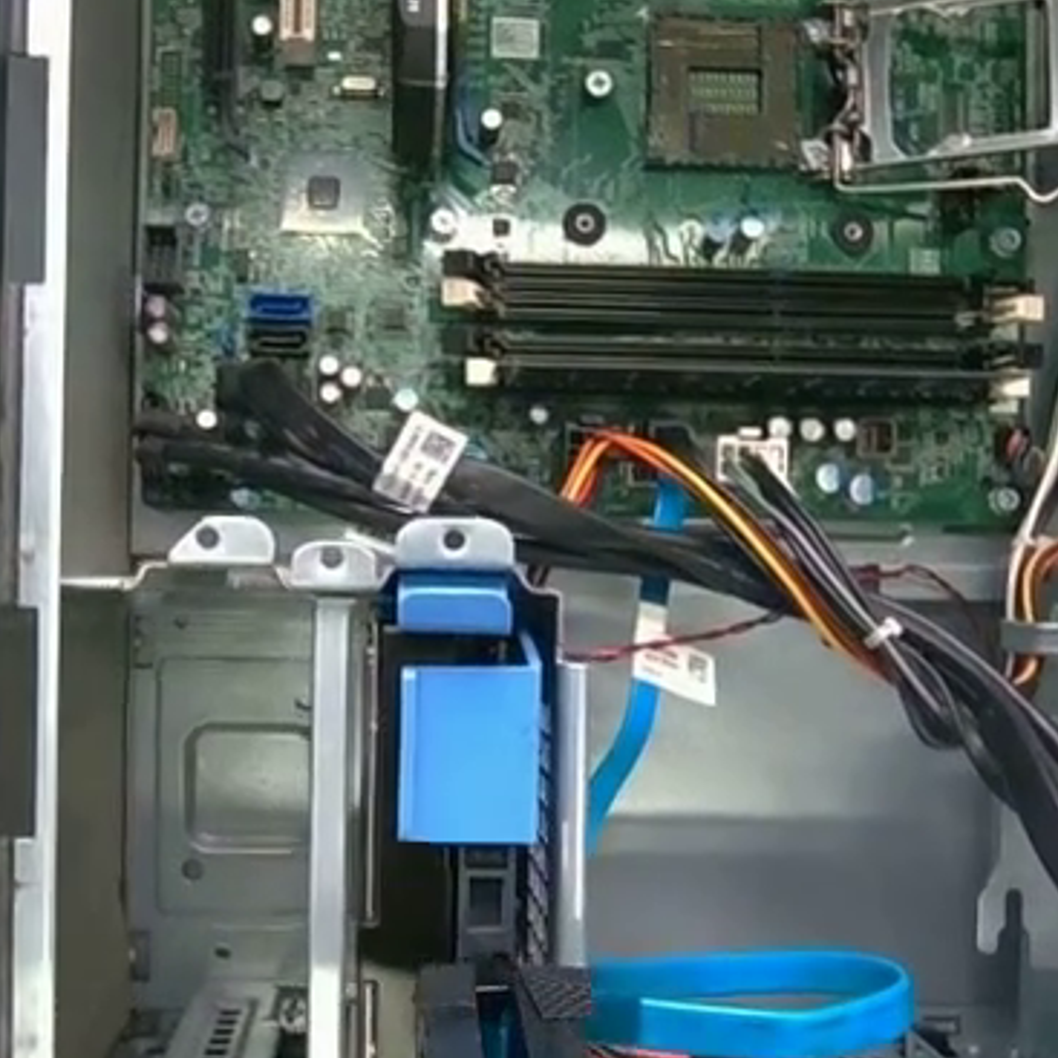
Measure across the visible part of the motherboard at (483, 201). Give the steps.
Physical size ≈ 24.3 cm
Endpoints: (145, 201), (1024, 201)
Apparent size = 1024 − 145 = 879 px
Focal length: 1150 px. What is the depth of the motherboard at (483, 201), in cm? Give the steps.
Depth = focal length × physical size ÷ apparent size = 1150 × 24.3 ÷ 879 = 31.8 cm
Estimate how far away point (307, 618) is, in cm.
32.3
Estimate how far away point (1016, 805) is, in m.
0.230
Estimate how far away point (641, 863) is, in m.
0.332
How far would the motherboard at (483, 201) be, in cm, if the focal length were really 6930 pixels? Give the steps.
Depth = focal length × physical size ÷ apparent size = 6930 × 24.3 ÷ 879 = 191.6 cm
